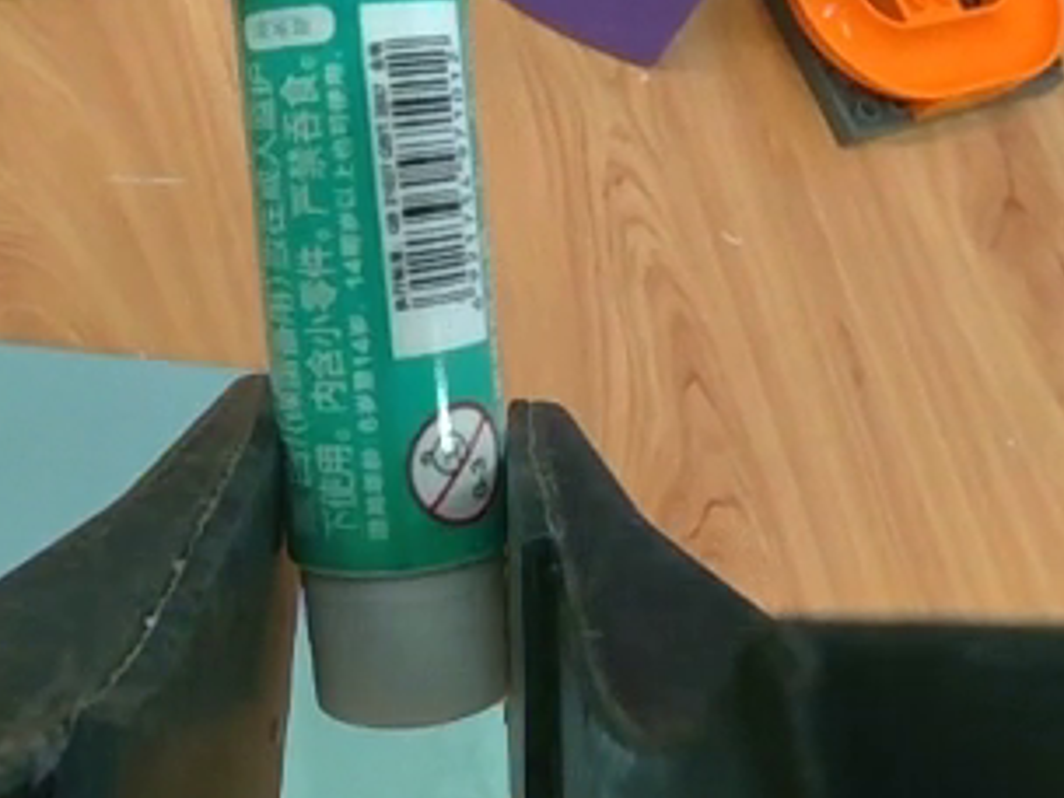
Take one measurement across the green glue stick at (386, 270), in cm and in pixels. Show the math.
Actual size ≈ 1.8 cm
Edges: (265, 282), (488, 260)
Apparent size = √((488 - 265)² + (282 - 260)²) = 224 px
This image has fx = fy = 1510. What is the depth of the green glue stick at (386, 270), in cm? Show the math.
Distance = focal length × actual size / apparent size = 1510 × 1.8 / 224 = 12.1 cm
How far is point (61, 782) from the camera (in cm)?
6.6
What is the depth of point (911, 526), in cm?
49.4
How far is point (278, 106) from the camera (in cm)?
11.6
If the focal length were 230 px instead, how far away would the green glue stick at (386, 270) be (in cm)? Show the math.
Distance = focal length × actual size / apparent size = 230 × 1.8 / 224 = 1.8 cm
